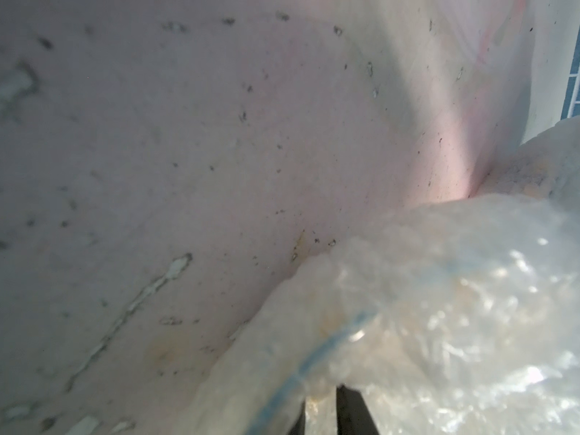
| gripper-frame vertical shift to the bubble wrap at (564, 166) | 4 centimetres up |
| fingertip plane to the bubble wrap at (564, 166) | 13 centimetres |
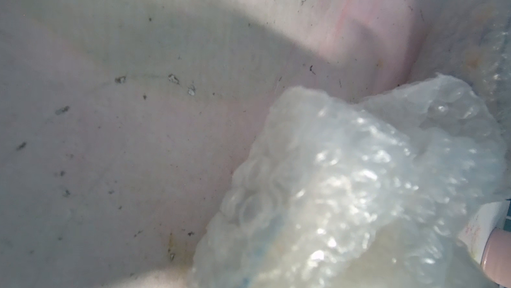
| gripper-frame vertical shift to the bubble wrap at (487, 40) | 8 centimetres up |
| fingertip plane to the bubble wrap at (487, 40) | 9 centimetres |
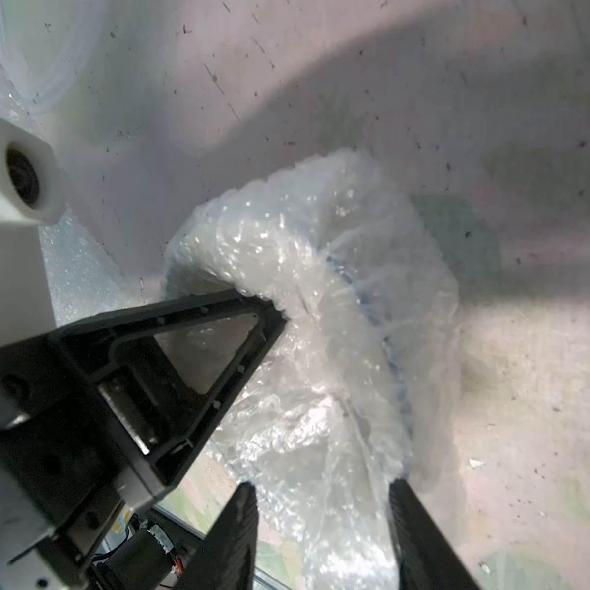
| fingertip plane to the bubble wrap at (295, 421) | 4 centimetres |
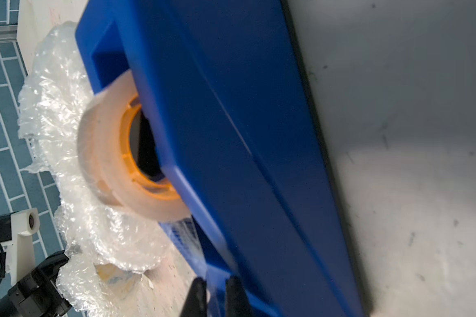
| fingertip plane to the bubble wrap at (116, 243) | 6 centimetres |
